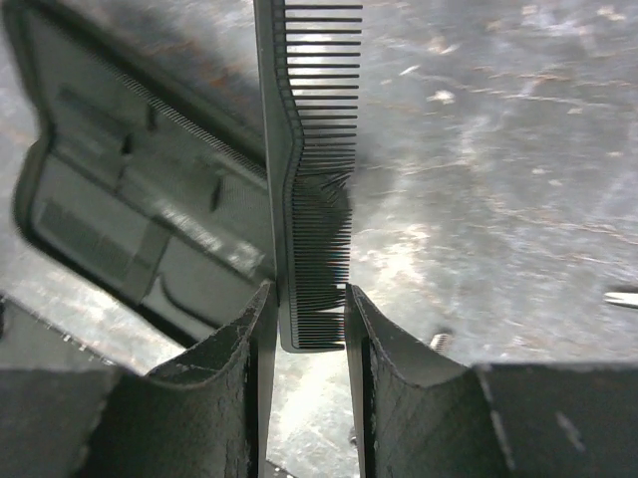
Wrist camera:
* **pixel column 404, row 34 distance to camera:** 19.9 centimetres
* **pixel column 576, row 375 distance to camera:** 3.4 centimetres
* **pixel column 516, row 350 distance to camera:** 25.3 centimetres
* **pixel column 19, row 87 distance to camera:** 28.1 centimetres
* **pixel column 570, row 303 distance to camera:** 23.1 centimetres
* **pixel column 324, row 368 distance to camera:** 30.7 centimetres
